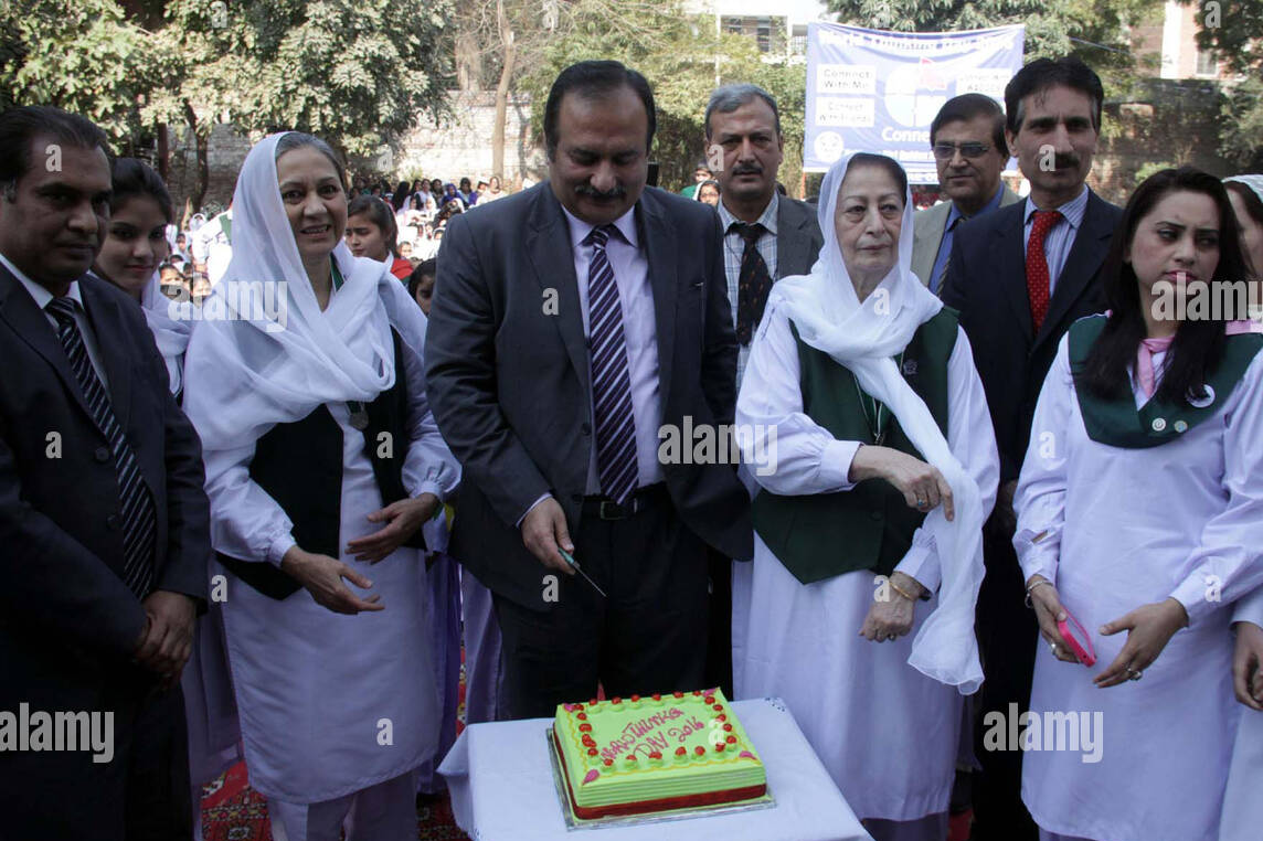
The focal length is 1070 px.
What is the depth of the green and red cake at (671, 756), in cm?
196.6
